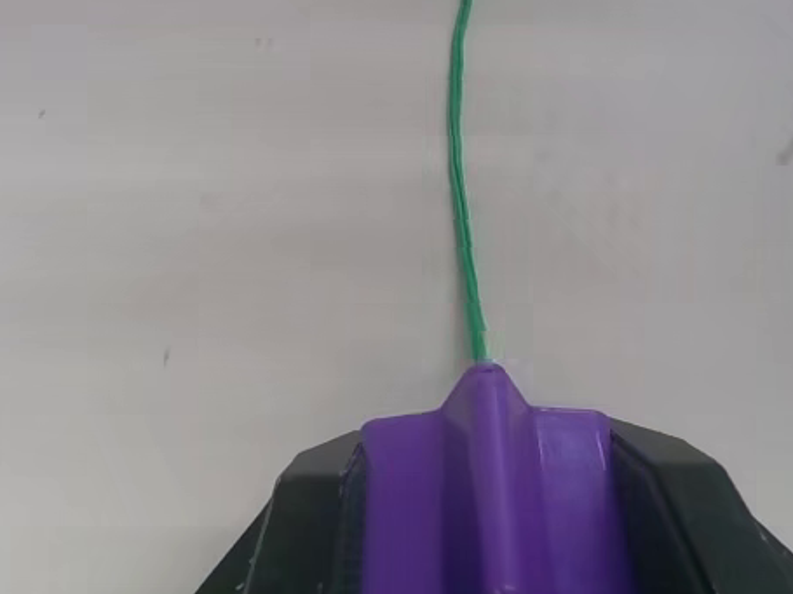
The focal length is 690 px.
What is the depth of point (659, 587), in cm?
6.9
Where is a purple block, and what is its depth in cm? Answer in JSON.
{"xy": [494, 542], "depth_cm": 7.1}
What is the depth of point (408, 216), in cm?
13.5
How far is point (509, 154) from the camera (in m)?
0.144
